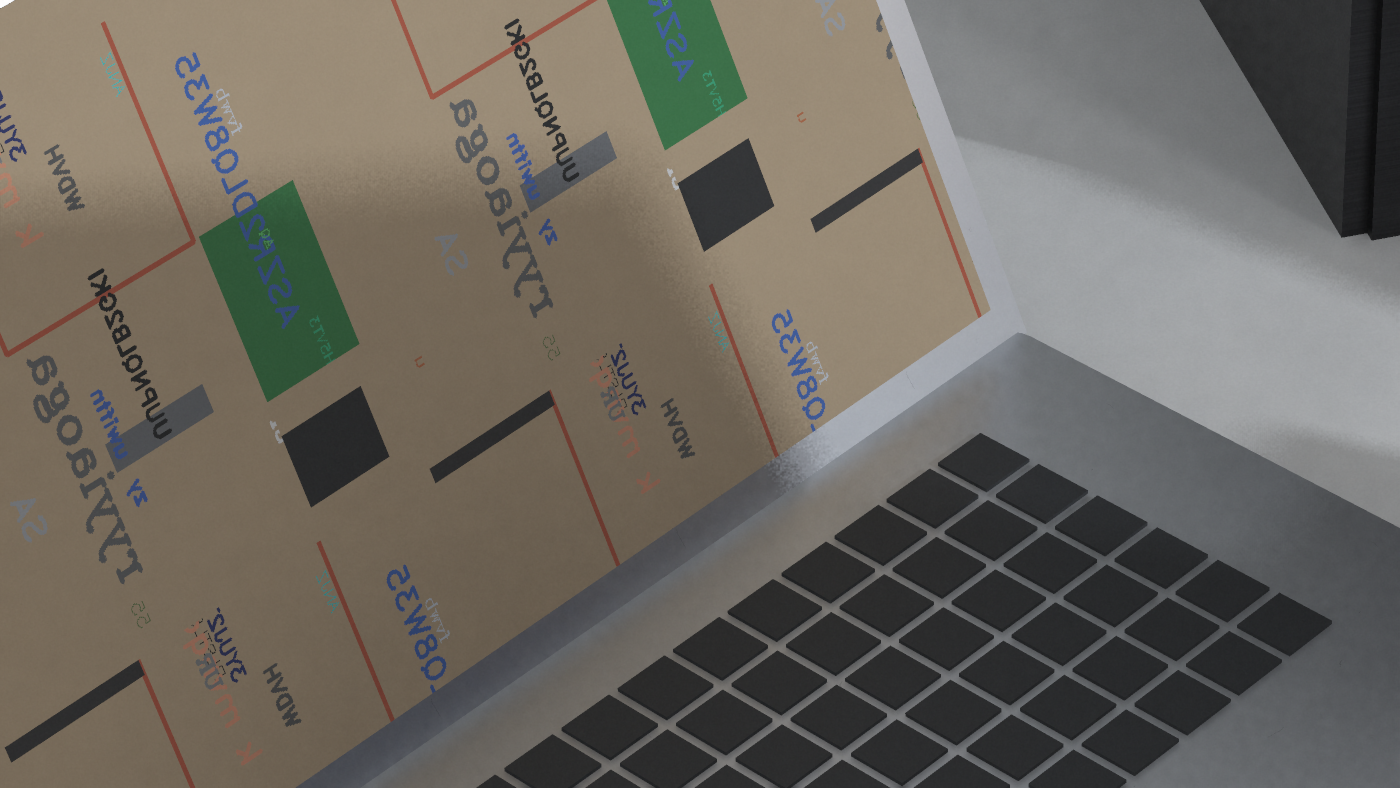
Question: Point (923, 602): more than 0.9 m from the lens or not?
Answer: yes

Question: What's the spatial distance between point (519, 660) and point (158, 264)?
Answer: 0.14 m

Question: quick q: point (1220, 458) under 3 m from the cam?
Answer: yes

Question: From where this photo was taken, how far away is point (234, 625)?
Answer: 1.33 m

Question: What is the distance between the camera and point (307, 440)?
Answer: 1.34 m

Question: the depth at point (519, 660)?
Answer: 1.38 m

